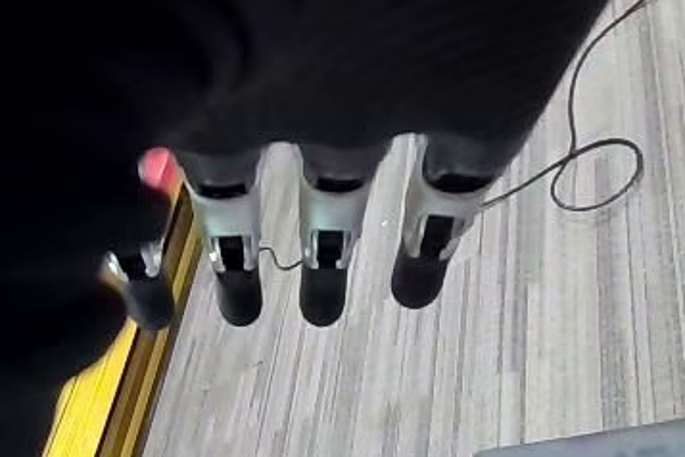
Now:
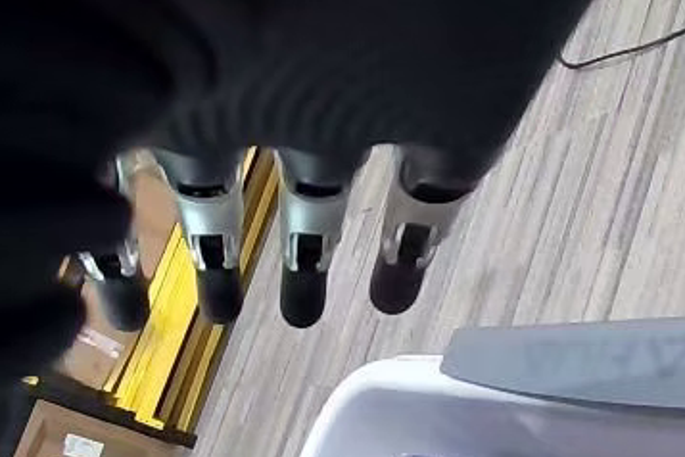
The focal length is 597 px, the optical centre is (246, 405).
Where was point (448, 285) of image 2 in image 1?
[354, 423]
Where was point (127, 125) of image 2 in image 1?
on the gripper
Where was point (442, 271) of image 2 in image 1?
[346, 409]
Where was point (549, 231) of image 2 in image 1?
[442, 363]
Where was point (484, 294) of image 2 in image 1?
[393, 428]
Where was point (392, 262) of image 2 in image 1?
moved
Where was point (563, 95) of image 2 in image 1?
hidden
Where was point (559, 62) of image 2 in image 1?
hidden
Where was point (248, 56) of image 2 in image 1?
on the gripper
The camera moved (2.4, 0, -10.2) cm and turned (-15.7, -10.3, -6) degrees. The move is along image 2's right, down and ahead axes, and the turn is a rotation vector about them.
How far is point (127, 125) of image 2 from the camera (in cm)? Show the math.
Match in image 1: it moves with the camera, so can't triangulate
Depth ≈ 7.7 cm
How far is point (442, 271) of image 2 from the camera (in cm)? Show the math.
Match in image 1: (346, 409)
Lens distortion: small
Without the rotation = (346, 409) rotated by (15.7, 10.3, 6) degrees = (475, 255)
Disparity in x = 475 - 442 = 33 px
Pixels from centre = 475 - 246 = 229 px
Depth = (focal length · move right - pixels from centre · move ahead) / disparity = (597 · 2.4 - 229 · (-10.2)) / 33 = (1432.8 - (-2335.8)) / 33 = 3768.6 / 33 = 114.2 cm
